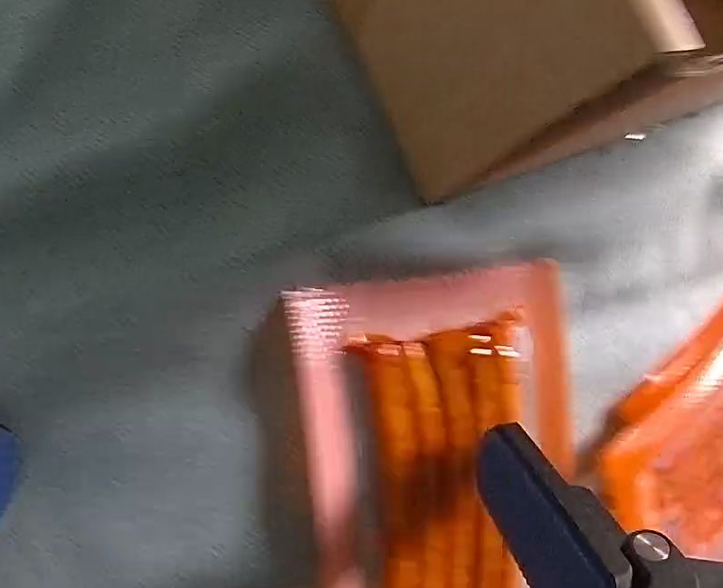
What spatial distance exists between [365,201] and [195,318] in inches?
1.85

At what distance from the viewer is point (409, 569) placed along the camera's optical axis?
0.413ft

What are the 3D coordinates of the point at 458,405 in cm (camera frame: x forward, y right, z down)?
(13.0, 2.3, 2.6)

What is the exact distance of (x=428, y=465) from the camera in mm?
128

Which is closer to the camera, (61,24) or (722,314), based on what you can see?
(61,24)

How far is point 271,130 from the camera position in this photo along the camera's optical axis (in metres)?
0.125

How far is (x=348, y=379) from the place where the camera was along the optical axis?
0.415ft

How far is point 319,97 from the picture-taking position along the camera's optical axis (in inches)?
5.05

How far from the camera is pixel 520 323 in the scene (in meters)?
0.138

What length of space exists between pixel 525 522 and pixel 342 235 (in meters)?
0.074

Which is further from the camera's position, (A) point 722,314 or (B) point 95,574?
(A) point 722,314

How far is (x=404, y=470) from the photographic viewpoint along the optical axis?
0.416 feet

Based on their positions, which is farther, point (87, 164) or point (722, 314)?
point (722, 314)

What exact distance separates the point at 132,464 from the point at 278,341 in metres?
0.044

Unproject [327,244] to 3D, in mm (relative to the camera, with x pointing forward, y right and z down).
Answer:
(127, -8, -11)

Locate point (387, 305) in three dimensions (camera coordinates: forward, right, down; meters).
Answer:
(0.130, 0.006, 0.003)

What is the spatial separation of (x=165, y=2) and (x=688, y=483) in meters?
0.200

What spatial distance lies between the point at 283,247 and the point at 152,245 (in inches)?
1.16

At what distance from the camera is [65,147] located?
0.113 meters

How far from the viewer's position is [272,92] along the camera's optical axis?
0.126 meters

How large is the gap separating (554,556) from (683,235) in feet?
0.375
